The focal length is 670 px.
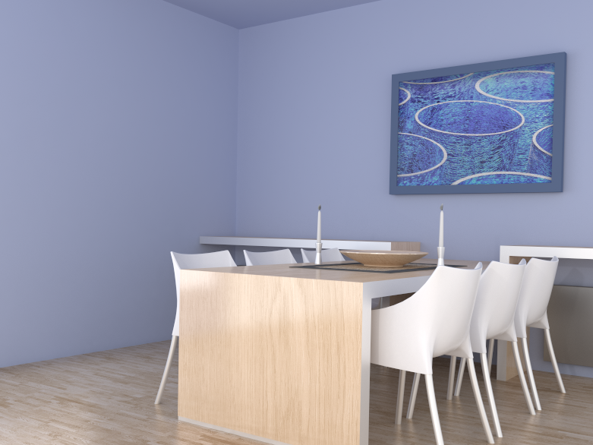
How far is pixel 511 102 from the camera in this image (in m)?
4.57

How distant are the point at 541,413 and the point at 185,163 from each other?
11.1ft

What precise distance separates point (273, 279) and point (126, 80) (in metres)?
2.83

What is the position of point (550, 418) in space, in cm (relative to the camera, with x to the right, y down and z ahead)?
(127, 98, 333)

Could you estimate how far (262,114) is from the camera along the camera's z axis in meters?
5.93

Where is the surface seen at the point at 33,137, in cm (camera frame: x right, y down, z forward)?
(-173, -56, 446)

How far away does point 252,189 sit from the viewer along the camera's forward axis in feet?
19.6

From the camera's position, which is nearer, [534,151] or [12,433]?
[12,433]

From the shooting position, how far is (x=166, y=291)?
17.8 ft

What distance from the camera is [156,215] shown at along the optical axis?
5325mm

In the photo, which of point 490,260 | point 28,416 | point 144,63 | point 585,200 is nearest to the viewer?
point 28,416

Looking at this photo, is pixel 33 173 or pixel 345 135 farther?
pixel 345 135

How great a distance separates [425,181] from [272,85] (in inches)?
68.4

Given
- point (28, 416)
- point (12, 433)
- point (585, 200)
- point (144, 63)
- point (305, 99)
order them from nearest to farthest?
point (12, 433) → point (28, 416) → point (585, 200) → point (144, 63) → point (305, 99)

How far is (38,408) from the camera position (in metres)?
3.33

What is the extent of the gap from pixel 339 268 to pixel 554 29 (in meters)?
2.34

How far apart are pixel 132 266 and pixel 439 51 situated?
279 cm

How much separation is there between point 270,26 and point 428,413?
3.77m

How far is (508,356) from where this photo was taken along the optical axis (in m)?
4.18

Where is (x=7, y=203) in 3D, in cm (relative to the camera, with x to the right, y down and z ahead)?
(-184, -12, 431)

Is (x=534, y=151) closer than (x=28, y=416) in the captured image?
No

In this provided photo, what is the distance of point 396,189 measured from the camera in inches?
199

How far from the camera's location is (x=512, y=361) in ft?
13.9
